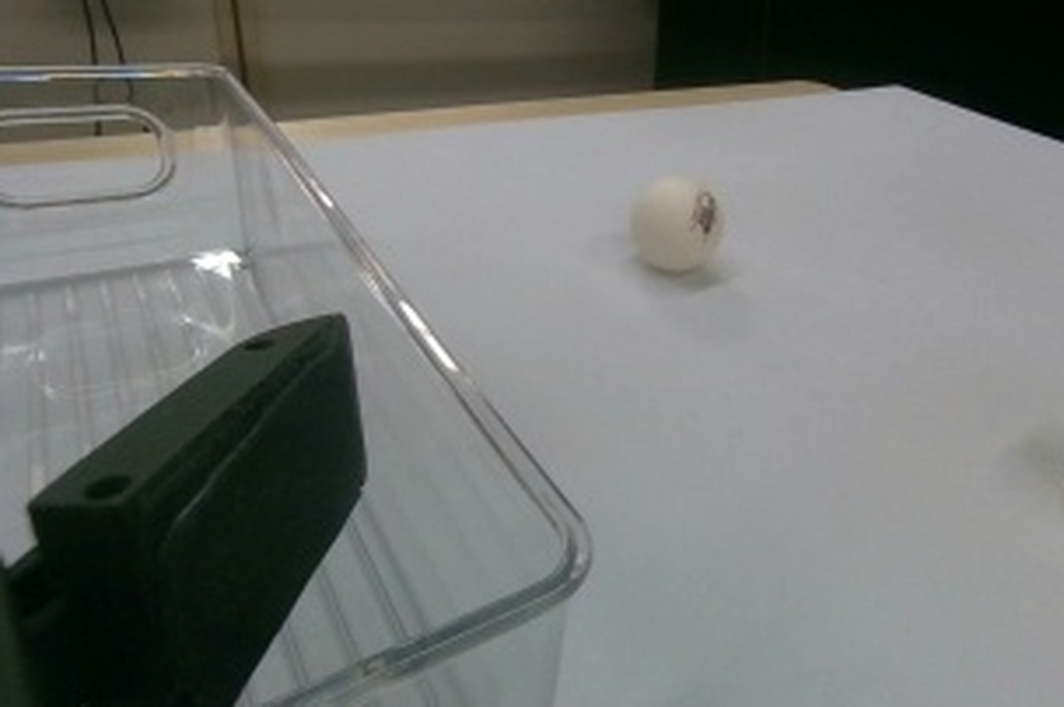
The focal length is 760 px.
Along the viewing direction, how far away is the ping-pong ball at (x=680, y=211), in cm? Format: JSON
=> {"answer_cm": 30.8}
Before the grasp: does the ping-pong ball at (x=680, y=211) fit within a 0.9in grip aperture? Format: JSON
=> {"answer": false}
